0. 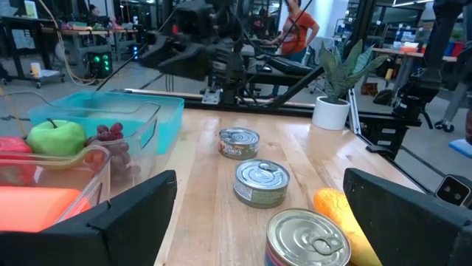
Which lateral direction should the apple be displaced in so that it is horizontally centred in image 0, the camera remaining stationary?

right

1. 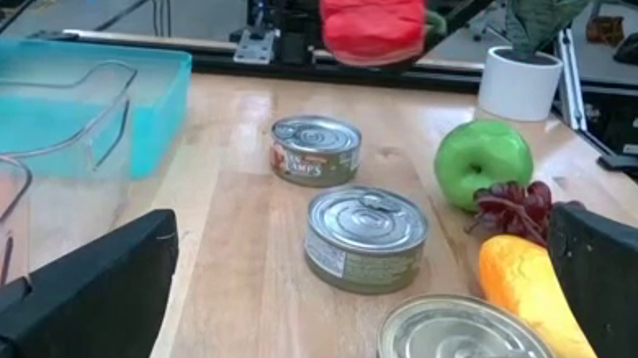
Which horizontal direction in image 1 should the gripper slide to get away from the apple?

left

